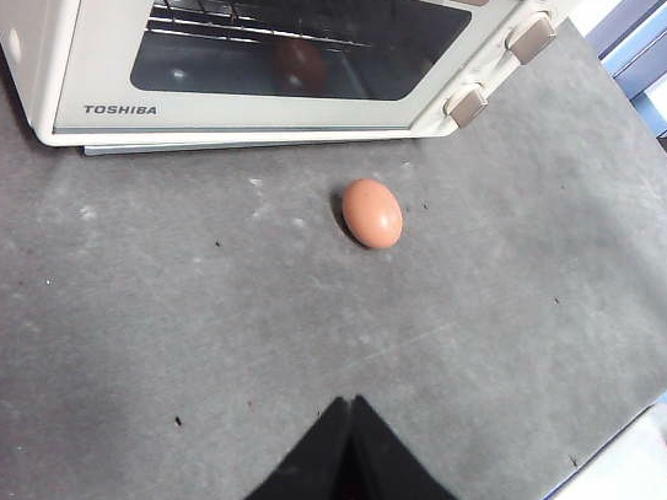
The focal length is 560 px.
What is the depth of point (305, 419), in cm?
34.9
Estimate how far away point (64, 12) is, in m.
0.249
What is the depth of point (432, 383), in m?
0.420
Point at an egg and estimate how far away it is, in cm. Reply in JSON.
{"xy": [370, 205], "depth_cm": 43.1}
